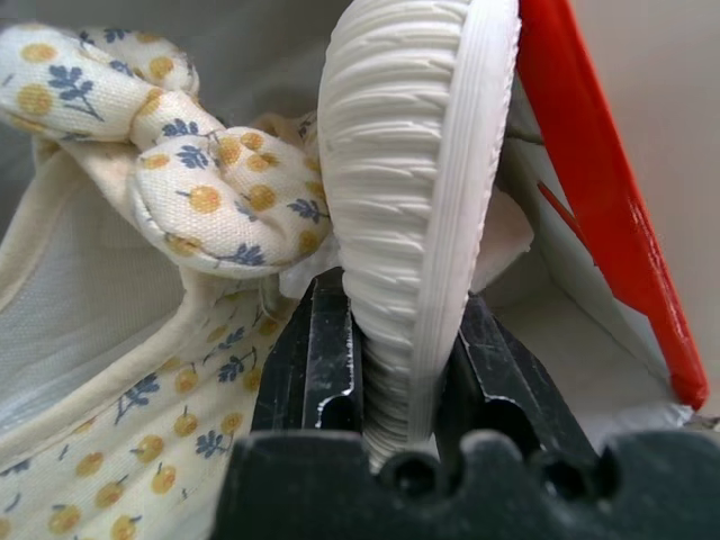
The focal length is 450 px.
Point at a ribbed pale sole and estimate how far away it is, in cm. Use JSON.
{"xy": [419, 73], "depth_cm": 5.8}
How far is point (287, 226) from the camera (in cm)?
9.0
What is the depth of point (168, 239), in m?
0.08
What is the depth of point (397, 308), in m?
0.06
